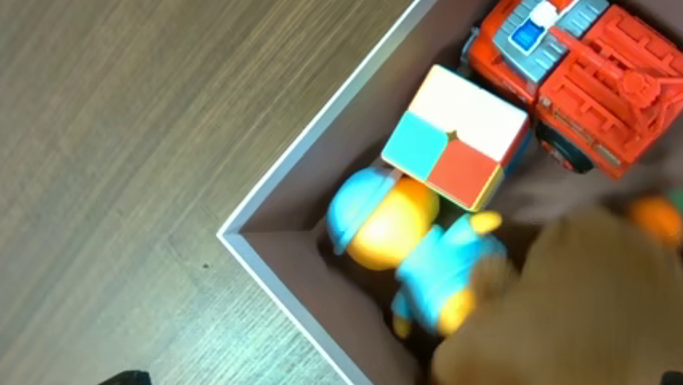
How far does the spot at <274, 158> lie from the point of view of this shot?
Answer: About 32.3 cm
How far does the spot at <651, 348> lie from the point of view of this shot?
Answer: About 18.0 cm
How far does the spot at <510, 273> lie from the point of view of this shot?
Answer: About 22.1 cm
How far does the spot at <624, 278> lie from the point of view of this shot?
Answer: About 18.9 cm
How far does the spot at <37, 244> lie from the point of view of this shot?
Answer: About 39.2 cm
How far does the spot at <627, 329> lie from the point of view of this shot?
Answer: About 18.3 cm
